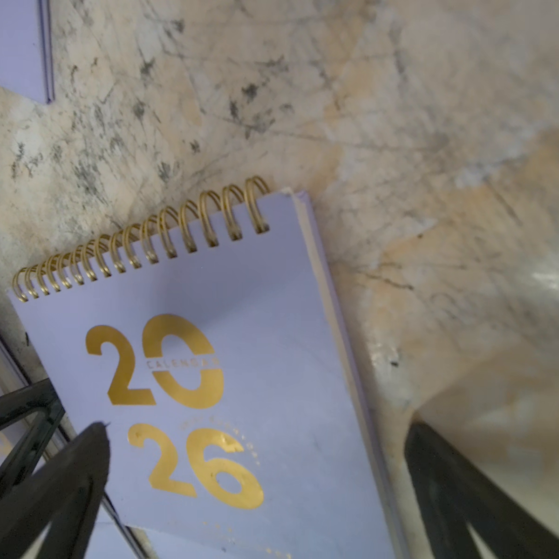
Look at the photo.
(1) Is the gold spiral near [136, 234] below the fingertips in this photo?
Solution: No.
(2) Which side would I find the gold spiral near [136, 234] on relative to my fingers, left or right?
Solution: Left, judging by the image.
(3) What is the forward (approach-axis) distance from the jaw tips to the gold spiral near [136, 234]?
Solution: The gold spiral near [136, 234]: 0.046 m.
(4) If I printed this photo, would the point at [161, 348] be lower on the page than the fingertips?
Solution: No.
